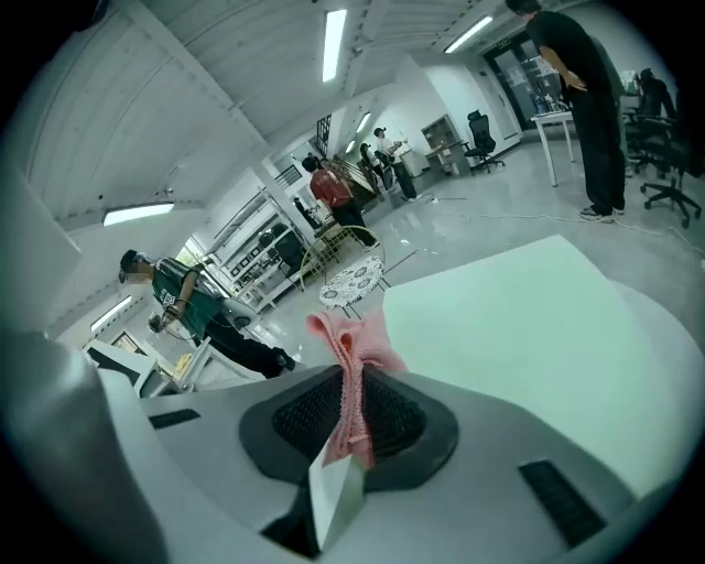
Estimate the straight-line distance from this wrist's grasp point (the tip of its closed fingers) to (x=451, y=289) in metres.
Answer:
0.14

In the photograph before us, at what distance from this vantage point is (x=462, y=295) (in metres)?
0.15

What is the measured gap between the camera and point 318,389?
8.0cm

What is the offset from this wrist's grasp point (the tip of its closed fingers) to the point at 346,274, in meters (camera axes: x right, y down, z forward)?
(-0.037, -0.106, 0.949)

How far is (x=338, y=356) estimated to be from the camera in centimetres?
10.0

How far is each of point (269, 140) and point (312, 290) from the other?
3.04 metres

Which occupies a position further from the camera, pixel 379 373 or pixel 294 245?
pixel 294 245

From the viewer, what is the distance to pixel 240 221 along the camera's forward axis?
2.90m

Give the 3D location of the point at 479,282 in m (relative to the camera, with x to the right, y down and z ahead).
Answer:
(0.132, -0.001, 0.150)

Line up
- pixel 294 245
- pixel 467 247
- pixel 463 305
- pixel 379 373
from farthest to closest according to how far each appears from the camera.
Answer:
pixel 294 245 > pixel 467 247 > pixel 463 305 > pixel 379 373

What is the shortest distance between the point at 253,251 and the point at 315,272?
1281mm

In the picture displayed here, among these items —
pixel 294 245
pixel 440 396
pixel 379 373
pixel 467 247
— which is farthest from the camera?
pixel 294 245

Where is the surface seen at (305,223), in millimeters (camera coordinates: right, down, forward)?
(-970, -1223, 3211)

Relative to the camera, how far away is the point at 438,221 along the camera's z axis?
1.90 meters

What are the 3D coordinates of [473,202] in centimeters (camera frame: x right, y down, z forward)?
(153.5, -104.0, 174.1)

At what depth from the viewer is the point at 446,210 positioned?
2.00 meters

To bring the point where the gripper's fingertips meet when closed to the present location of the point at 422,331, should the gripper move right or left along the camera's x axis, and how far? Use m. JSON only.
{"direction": "right", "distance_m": 0.076}

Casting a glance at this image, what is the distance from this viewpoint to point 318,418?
0.08 metres

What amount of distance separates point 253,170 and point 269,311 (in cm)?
287.5

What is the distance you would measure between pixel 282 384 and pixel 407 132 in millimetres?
5058

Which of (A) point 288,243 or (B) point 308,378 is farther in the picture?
(A) point 288,243

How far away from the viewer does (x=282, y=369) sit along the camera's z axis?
1.40 metres

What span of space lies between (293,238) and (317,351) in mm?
2114

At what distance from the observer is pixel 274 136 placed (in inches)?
95.20

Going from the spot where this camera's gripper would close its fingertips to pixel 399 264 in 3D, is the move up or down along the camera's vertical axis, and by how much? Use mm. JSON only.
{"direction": "up", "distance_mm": 246}

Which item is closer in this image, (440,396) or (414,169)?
(440,396)

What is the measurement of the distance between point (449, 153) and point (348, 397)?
13.250ft
